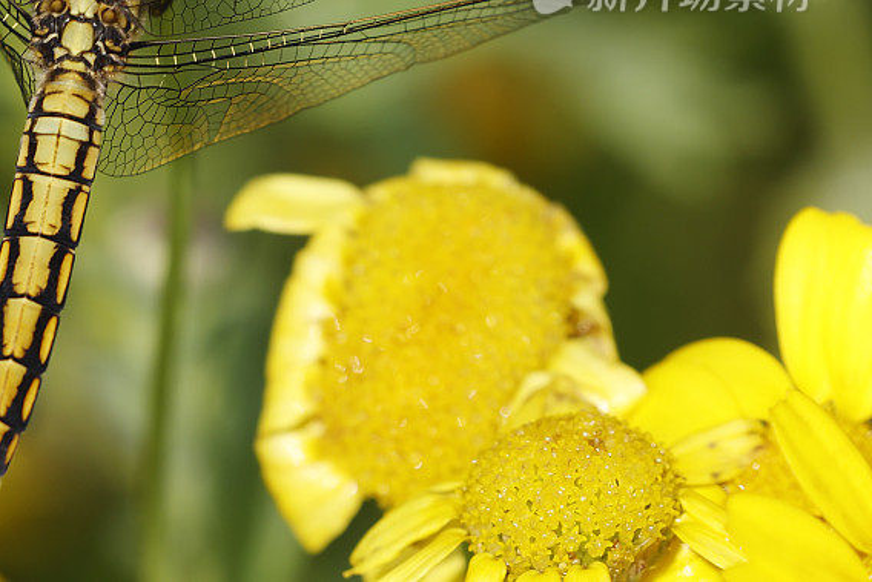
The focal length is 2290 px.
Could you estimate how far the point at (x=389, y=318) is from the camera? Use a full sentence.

The point at (x=389, y=318) appears at a camera distance of 13.8 centimetres.

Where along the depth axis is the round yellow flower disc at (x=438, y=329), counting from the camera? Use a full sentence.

The estimated depth of the round yellow flower disc at (x=438, y=329) from the camera is 13.7 centimetres.

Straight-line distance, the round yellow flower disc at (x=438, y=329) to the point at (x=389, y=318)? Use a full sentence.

The point at (x=389, y=318) lies at a distance from the round yellow flower disc at (x=438, y=329) of about 0.3 centimetres.

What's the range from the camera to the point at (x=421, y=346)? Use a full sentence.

The camera depth at the point at (x=421, y=346) is 13.7 centimetres.

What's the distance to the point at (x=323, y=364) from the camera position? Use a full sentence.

The camera is separated from the point at (x=323, y=364) by 14.1 centimetres.

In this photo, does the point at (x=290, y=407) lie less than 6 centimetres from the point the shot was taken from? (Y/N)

N

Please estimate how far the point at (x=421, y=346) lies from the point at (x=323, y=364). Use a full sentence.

The distance separating the point at (x=421, y=346) and the point at (x=323, y=364) is roughly 0.7 centimetres.

